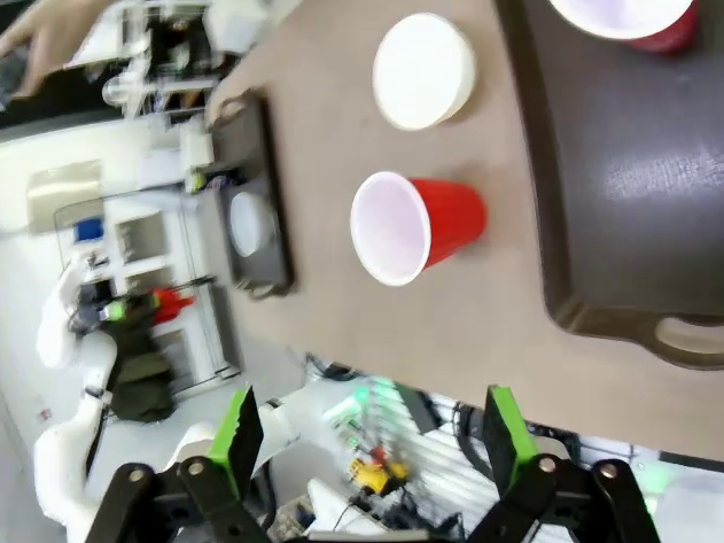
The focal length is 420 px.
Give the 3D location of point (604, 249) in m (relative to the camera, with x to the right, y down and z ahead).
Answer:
(0.203, -0.019, 0.309)

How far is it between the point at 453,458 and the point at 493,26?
0.709m

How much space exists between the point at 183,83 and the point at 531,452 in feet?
10.142

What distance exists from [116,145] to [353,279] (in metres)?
3.977

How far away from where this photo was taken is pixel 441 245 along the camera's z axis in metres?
0.345

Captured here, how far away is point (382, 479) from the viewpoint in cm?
82.4

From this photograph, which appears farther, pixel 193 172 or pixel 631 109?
pixel 193 172

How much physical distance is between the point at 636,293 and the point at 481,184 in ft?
0.603

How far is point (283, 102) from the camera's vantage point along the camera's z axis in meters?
0.652

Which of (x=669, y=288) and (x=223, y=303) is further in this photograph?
(x=223, y=303)

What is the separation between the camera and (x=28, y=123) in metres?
2.912

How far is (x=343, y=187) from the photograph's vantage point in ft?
1.888

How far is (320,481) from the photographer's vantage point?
1129mm

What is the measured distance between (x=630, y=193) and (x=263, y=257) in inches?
26.87

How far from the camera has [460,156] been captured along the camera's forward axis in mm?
411

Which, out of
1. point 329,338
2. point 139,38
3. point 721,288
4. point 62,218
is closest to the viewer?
point 721,288

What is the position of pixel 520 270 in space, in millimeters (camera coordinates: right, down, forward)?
(154, -2, 385)

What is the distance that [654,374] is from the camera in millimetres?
290

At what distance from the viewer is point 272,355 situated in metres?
3.241

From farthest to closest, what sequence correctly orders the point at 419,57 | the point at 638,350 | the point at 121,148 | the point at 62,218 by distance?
the point at 121,148 > the point at 62,218 > the point at 419,57 > the point at 638,350

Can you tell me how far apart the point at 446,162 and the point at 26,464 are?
179.88 inches

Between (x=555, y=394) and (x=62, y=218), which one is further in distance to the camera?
(x=62, y=218)

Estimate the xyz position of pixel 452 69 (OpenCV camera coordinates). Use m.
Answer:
(0.080, -0.179, 0.333)
